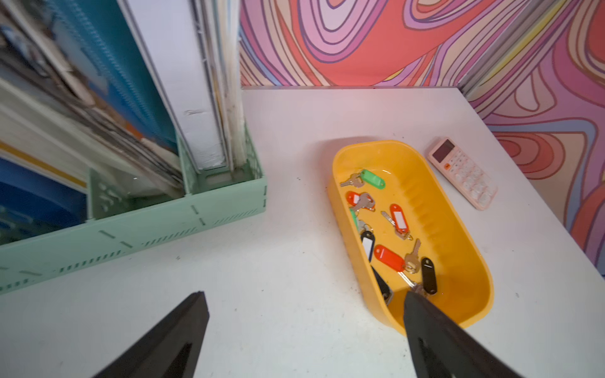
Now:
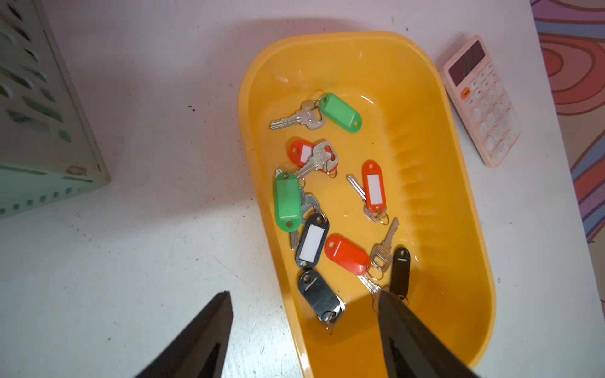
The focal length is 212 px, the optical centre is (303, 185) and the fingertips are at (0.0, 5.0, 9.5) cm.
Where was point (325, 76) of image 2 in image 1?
[362, 161]
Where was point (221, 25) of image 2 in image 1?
[309, 143]
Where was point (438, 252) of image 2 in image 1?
[449, 256]
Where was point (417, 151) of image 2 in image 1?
[419, 196]
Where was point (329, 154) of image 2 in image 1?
[369, 199]
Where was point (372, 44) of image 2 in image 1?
[384, 145]
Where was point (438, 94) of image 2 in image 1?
[424, 166]
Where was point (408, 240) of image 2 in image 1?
[430, 254]
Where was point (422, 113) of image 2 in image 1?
[418, 175]
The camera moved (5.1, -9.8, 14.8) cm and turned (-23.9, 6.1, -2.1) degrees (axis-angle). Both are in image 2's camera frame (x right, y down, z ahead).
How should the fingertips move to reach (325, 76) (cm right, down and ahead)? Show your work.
In image 1: (362, 161)
Lens distortion: small
Without the rotation = (362, 161) rotated by (23.9, -6.1, 2.1) degrees = (347, 65)
Disparity in x = 347 - 325 = 22 px
Pixels from centre = 347 - 303 = 44 px
Depth = (focal length * move right - pixels from centre * move ahead) / disparity = (212 * 5.1 - 44 * 14.8) / 22 = (1081.2 - 651.2) / 22 = 430 / 22 = 19.5 cm
Right of the camera ≈ 2.0 cm
Down from the camera ≈ -9.4 cm
Offset = (right, down, depth) - fingertips = (2.0, -9.4, 19.5) - (0.0, 5.0, 9.5) = (2.0, -14.4, 10.0) cm
Between the fingers? no
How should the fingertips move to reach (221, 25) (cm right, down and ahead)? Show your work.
In image 1: (309, 143)
Lens distortion: small
Without the rotation = (309, 143) rotated by (23.9, -6.1, 2.1) degrees = (289, 36)
Disparity in x = 289 - 221 = 68 px
Pixels from centre = 289 - 303 = -14 px
Depth = (focal length * move right - pixels from centre * move ahead) / disparity = (212 * 5.1 - (-14) * 14.8) / 68 = (1081.2 - (-207.2)) / 68 = 1288.4 / 68 = 18.9 cm
Right of the camera ≈ -7.4 cm
Down from the camera ≈ -13.4 cm
Offset = (right, down, depth) - fingertips = (-7.4, -13.4, 18.9) - (0.0, 5.0, 9.5) = (-7.4, -18.4, 9.4) cm
Between the fingers? no
